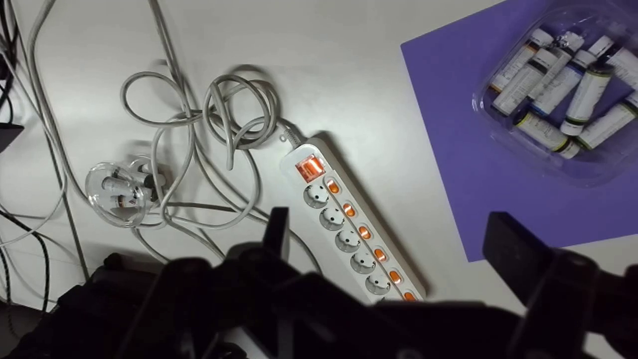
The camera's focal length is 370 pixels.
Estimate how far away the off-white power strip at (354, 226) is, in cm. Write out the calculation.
Actual size ~ 8.2 cm
Endpoints: (328, 245), (373, 214)
Size in the image = sqrt((373 - 328)**2 + (245 - 214)**2) = 55 px
Depth = focal length * actual size / size in the image = 370 * 8.2 / 55 = 55.2 cm
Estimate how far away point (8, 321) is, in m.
0.92
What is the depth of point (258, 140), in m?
0.55
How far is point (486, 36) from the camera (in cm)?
43.7
